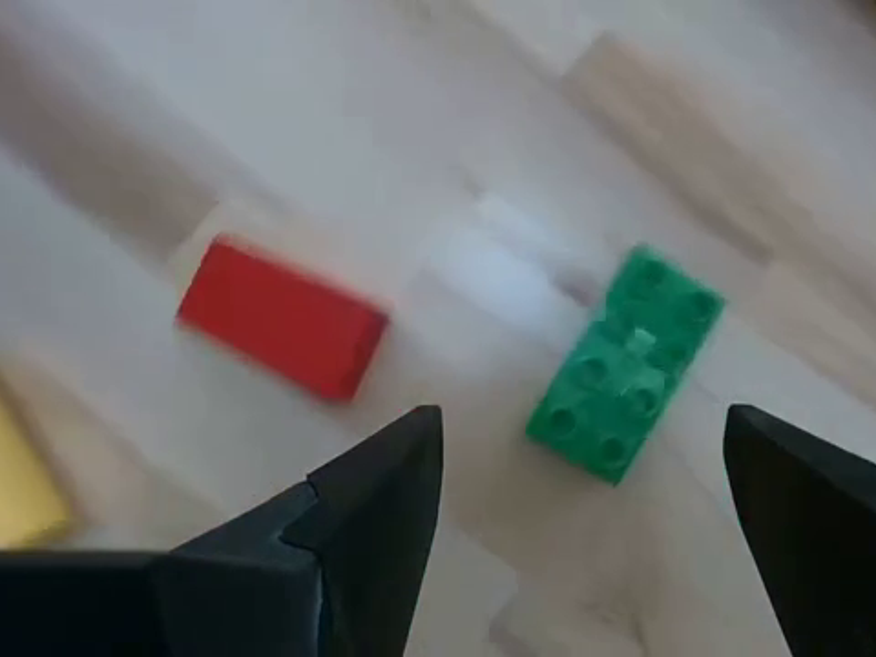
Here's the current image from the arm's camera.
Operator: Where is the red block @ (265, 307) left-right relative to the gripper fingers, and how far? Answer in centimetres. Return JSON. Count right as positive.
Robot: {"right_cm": -8.6}
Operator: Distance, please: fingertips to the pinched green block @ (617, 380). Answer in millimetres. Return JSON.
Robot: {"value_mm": 59}
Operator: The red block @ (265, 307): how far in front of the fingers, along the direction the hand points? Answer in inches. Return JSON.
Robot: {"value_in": 2.6}
